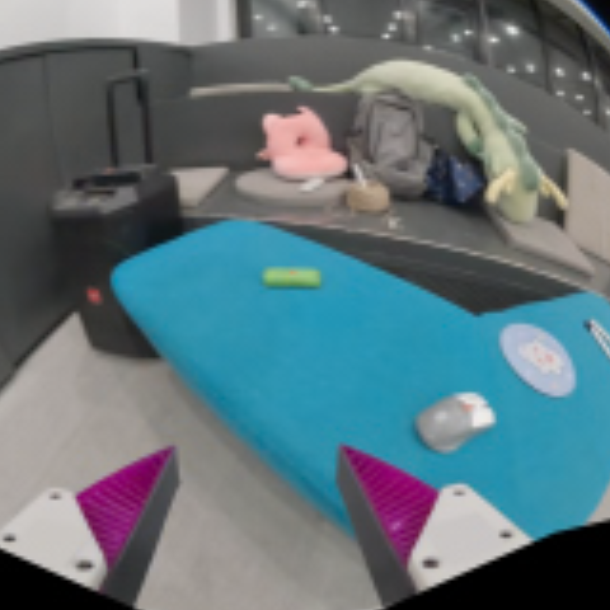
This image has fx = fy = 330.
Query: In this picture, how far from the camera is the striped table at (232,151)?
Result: The camera can't see the striped table from here.
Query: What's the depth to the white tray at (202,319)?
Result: I'd need a view that shows the white tray, and this one doesn't.
Query: Where in the image do you see the mouse, and how far from the camera (in inches)?
Result: (455,421), 15.0 inches
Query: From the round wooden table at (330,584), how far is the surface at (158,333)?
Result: I can't spot any round wooden table.
Query: Between the surface at (364,345) and the teal-topped table at (291,341), what's the distance?
Result: approx. 4.7 inches
Query: Taking the pale floor at (5,436) as the reference, how far behind it is the surface at (268,158) in depth?
Result: approx. 23.8 inches
Query: Say the depth of the black case.
Result: approx. 29.9 inches
